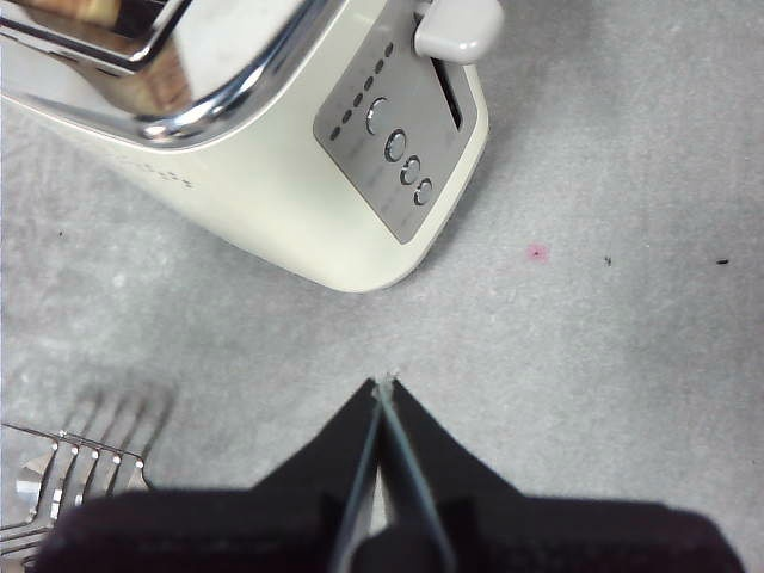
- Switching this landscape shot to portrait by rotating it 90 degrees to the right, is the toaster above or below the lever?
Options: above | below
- above
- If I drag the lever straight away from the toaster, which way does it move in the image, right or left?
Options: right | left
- right
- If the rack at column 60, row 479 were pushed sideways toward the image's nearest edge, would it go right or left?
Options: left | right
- left
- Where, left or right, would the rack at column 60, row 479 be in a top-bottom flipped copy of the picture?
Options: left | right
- left
